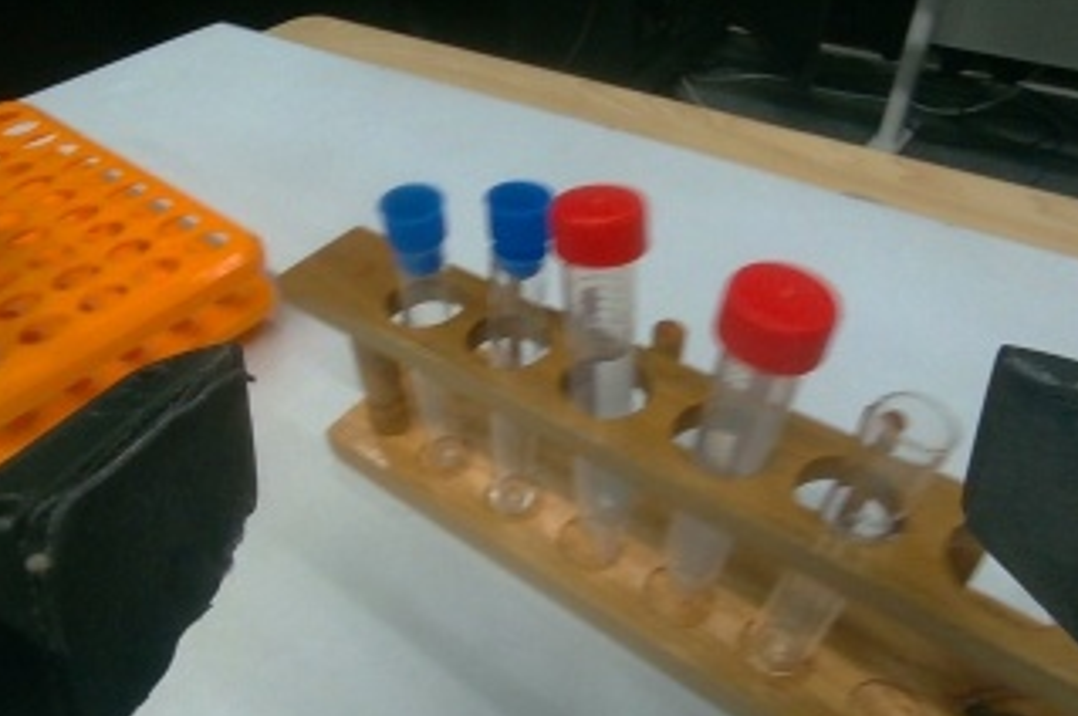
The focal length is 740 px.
Which edge of the photo, right or left, is the orange rack @ <113, 278> nearer to?
left

If I push the red cap @ <778, 302> from its right side, will it move toward the centre or away from the centre of the photo?
toward the centre

Which way should I slide the crop box to centre the red cap @ <778, 302>, left or right?
right

